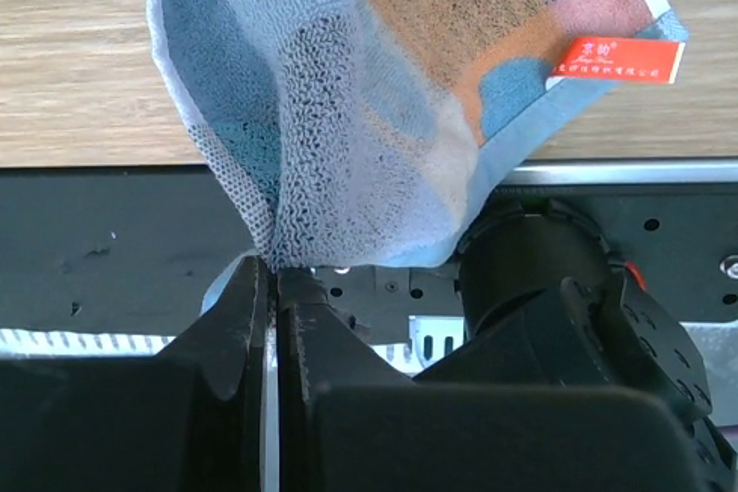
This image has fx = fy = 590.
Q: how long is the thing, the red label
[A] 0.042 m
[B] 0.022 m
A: A
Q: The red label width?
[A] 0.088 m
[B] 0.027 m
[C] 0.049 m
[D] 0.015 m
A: D
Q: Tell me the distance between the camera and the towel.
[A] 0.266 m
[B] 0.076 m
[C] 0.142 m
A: C
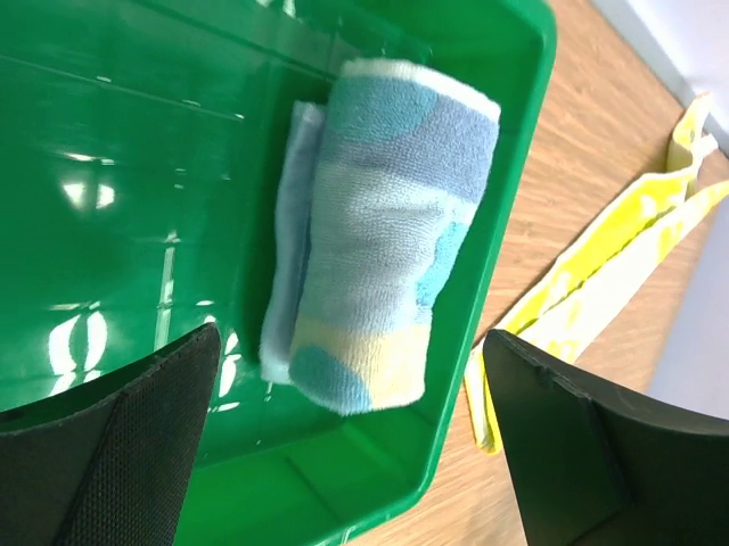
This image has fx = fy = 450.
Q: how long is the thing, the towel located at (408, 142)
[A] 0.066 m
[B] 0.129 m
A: B
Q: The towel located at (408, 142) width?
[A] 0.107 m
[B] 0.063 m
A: B
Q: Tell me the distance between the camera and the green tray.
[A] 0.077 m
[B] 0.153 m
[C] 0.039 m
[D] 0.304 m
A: B
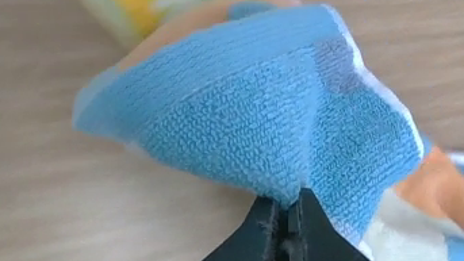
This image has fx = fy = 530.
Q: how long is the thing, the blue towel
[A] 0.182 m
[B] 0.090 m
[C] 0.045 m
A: B
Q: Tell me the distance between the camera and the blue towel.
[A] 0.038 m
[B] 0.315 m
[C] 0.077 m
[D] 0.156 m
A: D
